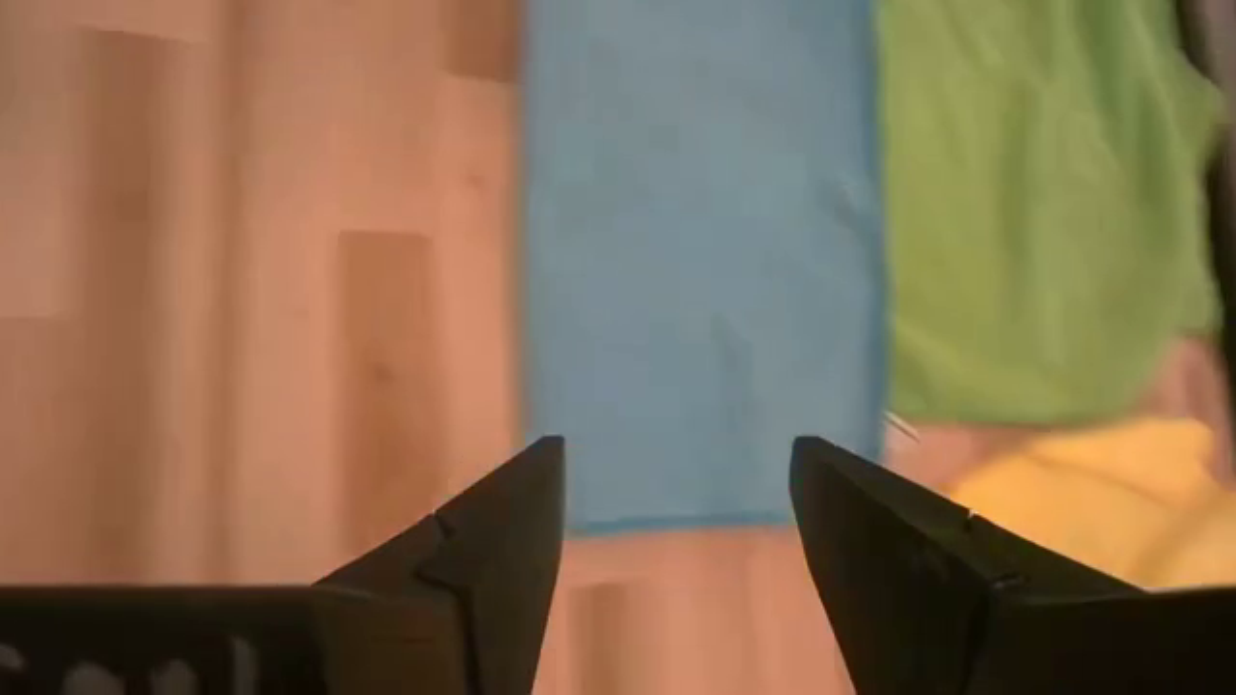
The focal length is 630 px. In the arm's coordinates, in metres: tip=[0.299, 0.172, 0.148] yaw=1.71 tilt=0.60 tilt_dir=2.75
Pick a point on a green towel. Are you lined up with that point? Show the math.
Green towel: pixel (1053, 112)
Going straight down, the gripper lands at: (519, 451)
Error right in the image ≈ 0.350 m
Error up in the image ≈ 0.221 m
Image right, in the arm's axes = (cos(yaw), sin(yaw)) = (cos(1.71), sin(1.71)) = (-0.139, 0.990)
Image up, in the arm's axes = (-sin(yaw), cos(yaw)) = (-0.990, -0.139)
Move = error right × image right + error up × image up = 0.350 × (-0.139, 0.990) + 0.221 × (-0.990, -0.139) = (-0.267, 0.316) m
Goal = tip + move = (0.299, 0.172) + (-0.267, 0.316) = (0.032, 0.488) m
Distance to move = √((-0.267)² + 0.316²) = 0.414 m
Lined up (within 0.02 m)? 0.414 ≥ 0.02, so no
